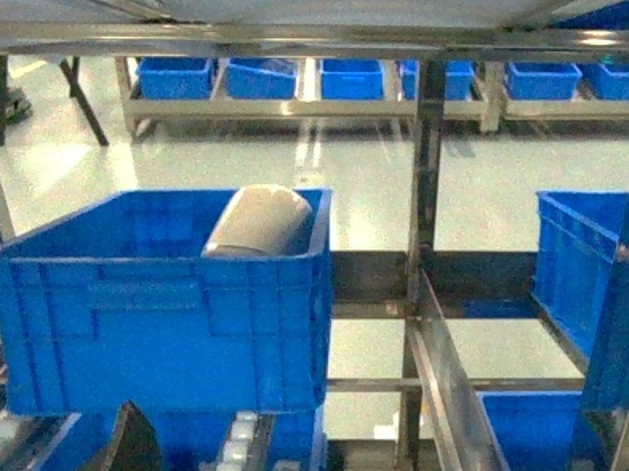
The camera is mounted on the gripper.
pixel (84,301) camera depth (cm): 62.1
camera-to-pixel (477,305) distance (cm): 105.2
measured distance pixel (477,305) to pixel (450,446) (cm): 46.7
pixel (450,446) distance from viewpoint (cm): 61.5
